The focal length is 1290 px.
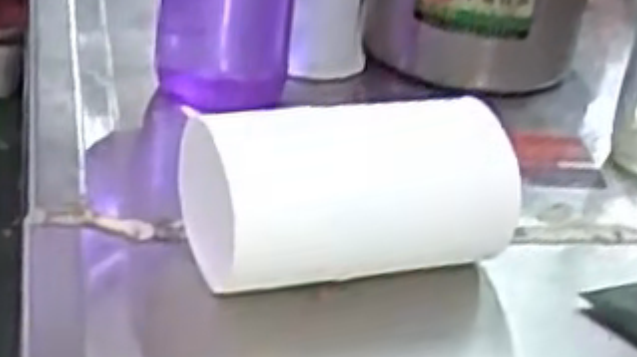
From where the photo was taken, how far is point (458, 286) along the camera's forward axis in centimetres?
55.5

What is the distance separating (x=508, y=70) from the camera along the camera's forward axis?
72.0 cm

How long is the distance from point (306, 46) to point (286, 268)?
21.0 centimetres

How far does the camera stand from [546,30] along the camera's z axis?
0.712 m

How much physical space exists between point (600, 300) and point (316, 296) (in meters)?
0.120

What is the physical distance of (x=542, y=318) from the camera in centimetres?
55.7

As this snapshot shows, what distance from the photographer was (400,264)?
53.7cm

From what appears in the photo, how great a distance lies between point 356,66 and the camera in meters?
0.726

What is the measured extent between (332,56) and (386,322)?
207 mm

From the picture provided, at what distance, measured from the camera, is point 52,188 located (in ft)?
1.858

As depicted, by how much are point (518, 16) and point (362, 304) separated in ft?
0.736

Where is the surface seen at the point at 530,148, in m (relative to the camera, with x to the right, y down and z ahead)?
(0.110, -0.016, 0.673)

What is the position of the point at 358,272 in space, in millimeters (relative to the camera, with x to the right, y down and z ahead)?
(16, 39, 532)

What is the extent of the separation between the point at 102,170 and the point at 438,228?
0.216 m

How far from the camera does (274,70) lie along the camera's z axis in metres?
0.696

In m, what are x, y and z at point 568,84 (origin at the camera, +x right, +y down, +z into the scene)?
(0.145, -0.055, 0.754)

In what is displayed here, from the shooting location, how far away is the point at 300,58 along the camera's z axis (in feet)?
2.309
